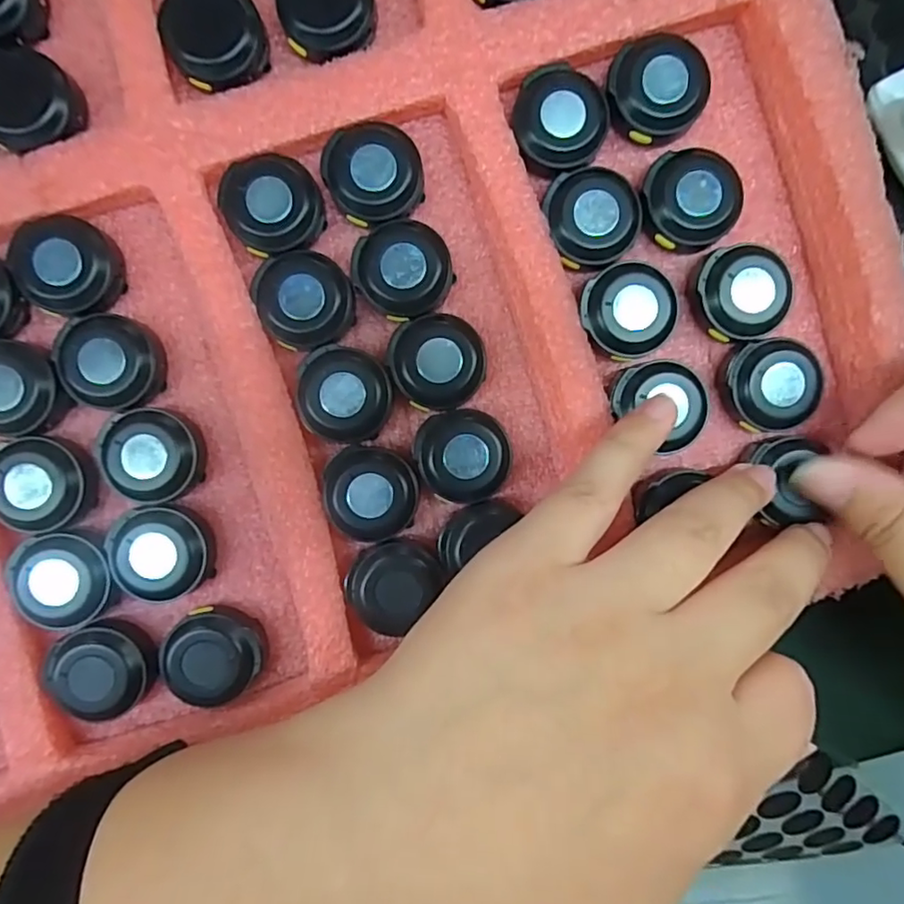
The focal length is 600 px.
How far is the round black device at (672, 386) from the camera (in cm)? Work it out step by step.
Opposite edges: (610, 407), (707, 407)
Physical span ~ 3.1 cm
Span in the image = 707 - 610 = 97 px
Depth = focal length * physical span / span in the image = 600 * 3.1 / 97 = 19.2 cm
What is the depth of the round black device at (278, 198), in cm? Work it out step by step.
Opposite edges: (217, 205), (324, 205)
Physical span ~ 3.3 cm
Span in the image = 324 - 217 = 107 px
Depth = focal length * physical span / span in the image = 600 * 3.3 / 107 = 18.5 cm
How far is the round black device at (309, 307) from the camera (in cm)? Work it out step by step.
Opposite edges: (251, 299), (355, 299)
Physical span ~ 3.2 cm
Span in the image = 355 - 251 = 104 px
Depth = focal length * physical span / span in the image = 600 * 3.2 / 104 = 18.5 cm
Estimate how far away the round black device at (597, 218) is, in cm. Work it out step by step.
Opposite edges: (591, 166), (591, 270)
Physical span ~ 3.3 cm
Span in the image = 270 - 166 = 104 px
Depth = focal length * physical span / span in the image = 600 * 3.3 / 104 = 19.0 cm
